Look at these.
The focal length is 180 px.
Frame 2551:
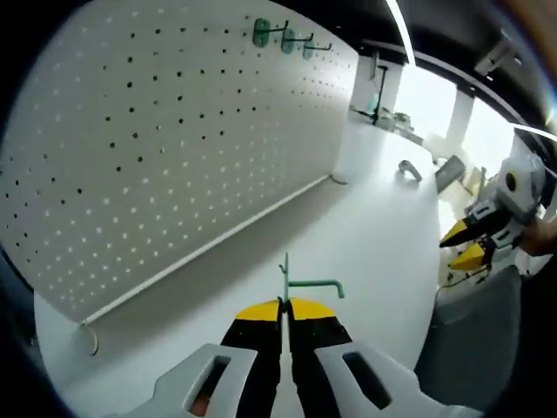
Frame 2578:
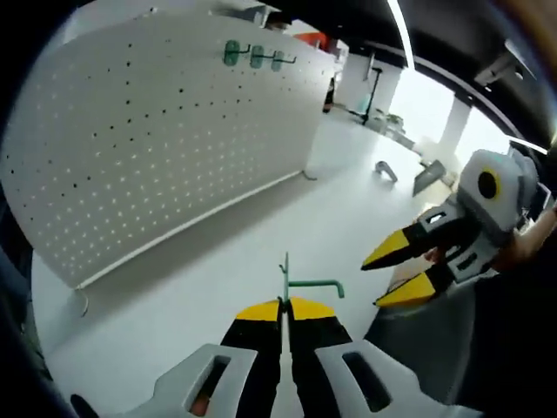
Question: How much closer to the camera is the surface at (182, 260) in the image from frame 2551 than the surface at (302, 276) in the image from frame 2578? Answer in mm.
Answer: 56

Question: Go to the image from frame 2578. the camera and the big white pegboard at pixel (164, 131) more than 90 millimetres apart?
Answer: Yes

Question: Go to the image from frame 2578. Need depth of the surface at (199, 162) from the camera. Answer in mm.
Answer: 285

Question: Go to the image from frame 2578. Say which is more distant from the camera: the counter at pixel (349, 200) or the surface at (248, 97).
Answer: counter at pixel (349, 200)

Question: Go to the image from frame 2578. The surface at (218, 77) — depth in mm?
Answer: 209

